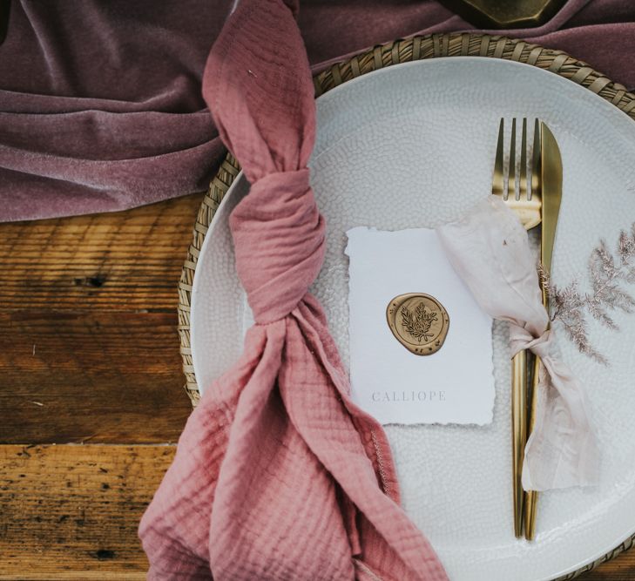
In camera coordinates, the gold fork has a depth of 48.2cm.
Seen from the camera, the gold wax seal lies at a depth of 48.6cm.
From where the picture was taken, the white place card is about 48.5cm away.
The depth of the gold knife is 48.3cm.
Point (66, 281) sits 52.8cm from the camera.
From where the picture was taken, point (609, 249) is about 49.0cm away.
